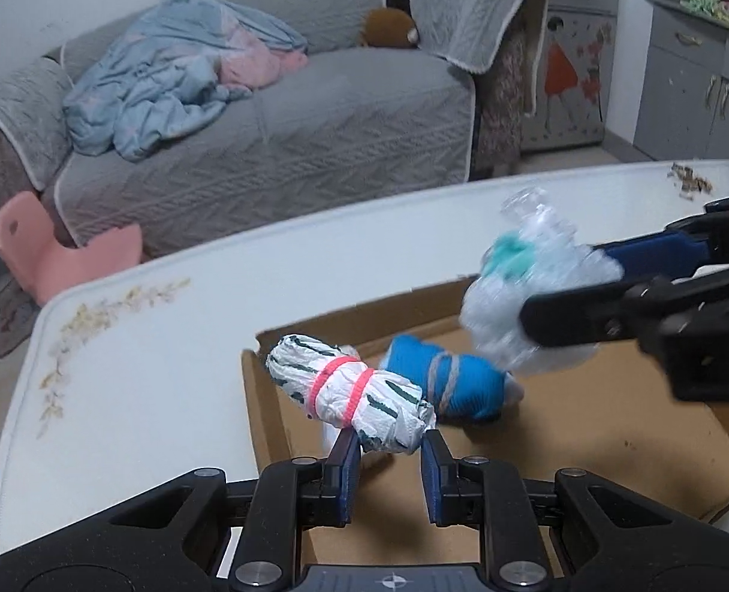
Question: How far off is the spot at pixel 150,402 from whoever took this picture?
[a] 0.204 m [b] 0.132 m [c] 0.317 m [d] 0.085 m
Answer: [c] 0.317 m

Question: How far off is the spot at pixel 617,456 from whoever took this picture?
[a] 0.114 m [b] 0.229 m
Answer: [b] 0.229 m

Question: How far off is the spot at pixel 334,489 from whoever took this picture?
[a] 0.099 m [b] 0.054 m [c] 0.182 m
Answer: [a] 0.099 m

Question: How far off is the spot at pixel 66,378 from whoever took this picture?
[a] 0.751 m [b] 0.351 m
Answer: [b] 0.351 m

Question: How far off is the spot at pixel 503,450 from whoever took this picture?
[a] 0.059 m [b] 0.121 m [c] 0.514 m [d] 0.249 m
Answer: [d] 0.249 m

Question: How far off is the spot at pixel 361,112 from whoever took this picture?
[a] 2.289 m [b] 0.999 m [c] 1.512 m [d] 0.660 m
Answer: [b] 0.999 m

